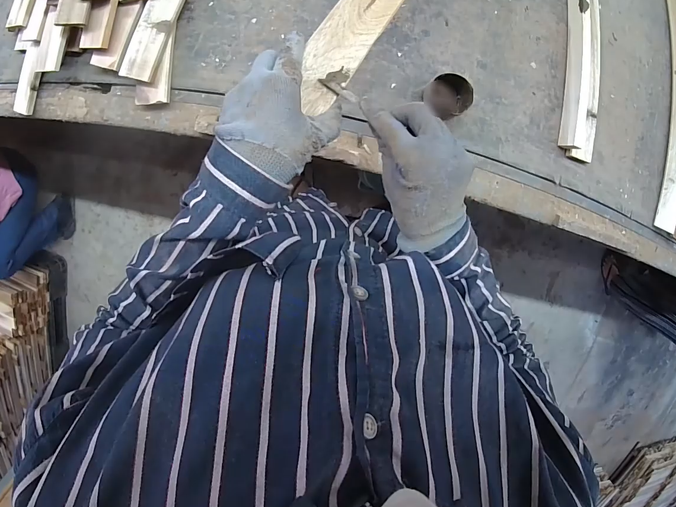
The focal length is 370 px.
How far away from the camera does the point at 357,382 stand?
0.567 feet

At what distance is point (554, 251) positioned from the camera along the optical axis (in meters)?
1.357

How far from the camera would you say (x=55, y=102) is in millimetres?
409

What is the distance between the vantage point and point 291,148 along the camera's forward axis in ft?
0.825

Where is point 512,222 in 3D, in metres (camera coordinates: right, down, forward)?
(0.692, -0.117, 1.318)

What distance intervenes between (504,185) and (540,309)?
120.2 cm

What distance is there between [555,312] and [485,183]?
1.296 metres

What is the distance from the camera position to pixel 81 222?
1.252 meters

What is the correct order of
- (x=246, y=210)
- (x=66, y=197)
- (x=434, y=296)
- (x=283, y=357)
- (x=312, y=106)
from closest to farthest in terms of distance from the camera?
1. (x=283, y=357)
2. (x=434, y=296)
3. (x=246, y=210)
4. (x=312, y=106)
5. (x=66, y=197)

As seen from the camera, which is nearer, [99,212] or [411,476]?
[411,476]

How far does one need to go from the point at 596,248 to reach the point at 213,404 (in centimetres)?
172.2

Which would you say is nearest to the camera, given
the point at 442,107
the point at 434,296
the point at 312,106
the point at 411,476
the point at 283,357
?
the point at 411,476

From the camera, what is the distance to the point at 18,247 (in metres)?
0.944

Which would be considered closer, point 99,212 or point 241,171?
point 241,171

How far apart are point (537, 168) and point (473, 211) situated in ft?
2.934

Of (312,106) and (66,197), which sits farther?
(66,197)

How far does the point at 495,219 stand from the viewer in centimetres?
132.0

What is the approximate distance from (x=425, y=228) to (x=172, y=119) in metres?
0.366

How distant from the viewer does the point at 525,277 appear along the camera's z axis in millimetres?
1379

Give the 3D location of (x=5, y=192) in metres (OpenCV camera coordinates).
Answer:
(-1.144, -0.211, 0.856)

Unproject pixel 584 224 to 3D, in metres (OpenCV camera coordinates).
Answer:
(0.405, -0.043, 0.494)

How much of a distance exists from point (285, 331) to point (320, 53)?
0.768 ft

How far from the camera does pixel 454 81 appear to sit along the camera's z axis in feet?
1.305
